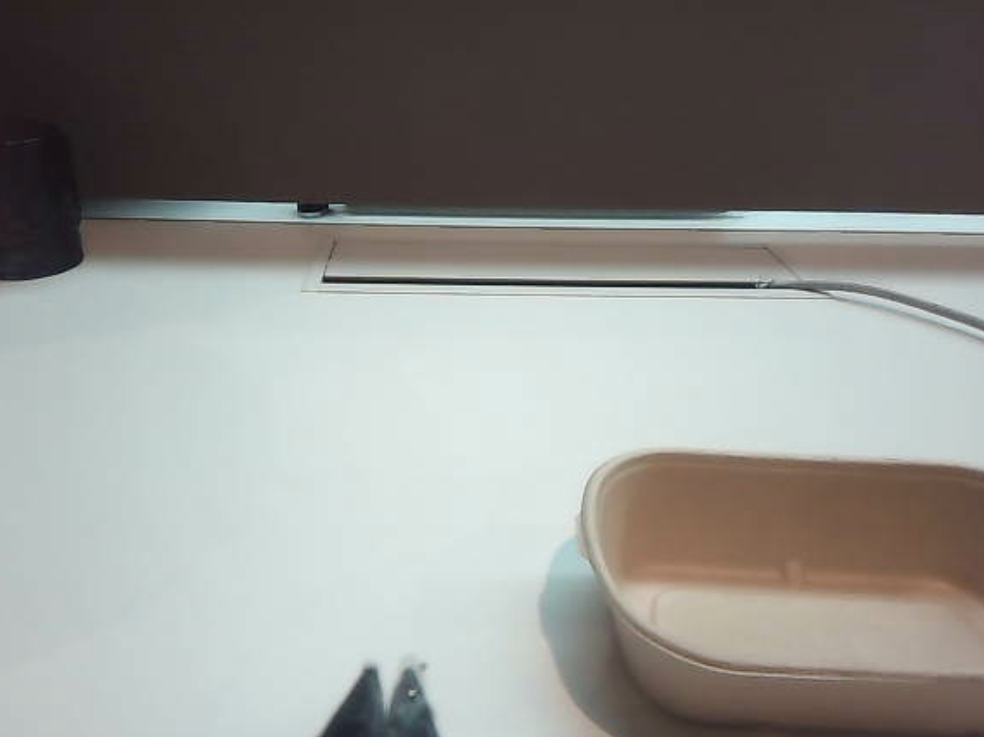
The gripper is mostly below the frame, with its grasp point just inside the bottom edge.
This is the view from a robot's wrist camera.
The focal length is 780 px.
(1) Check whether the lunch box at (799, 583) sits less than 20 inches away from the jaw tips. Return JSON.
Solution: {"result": true}
